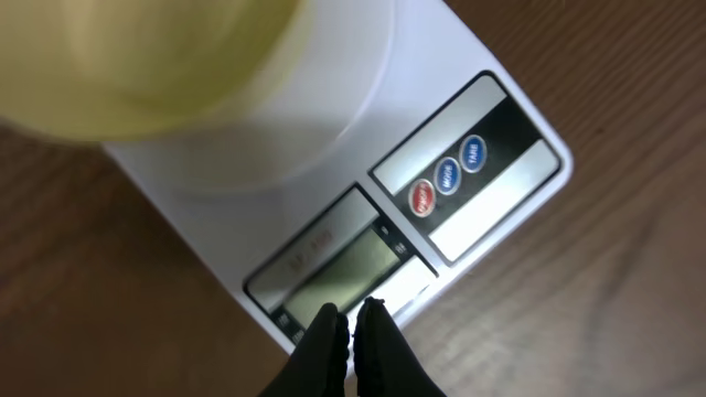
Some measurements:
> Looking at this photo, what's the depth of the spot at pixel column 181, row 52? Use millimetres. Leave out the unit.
134
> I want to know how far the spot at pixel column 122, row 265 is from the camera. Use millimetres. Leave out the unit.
177
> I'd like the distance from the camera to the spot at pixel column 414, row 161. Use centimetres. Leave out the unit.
15.2
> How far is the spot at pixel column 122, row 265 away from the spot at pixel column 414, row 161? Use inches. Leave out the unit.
5.9
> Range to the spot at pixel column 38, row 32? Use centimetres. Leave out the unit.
12.2
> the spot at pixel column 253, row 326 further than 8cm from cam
yes
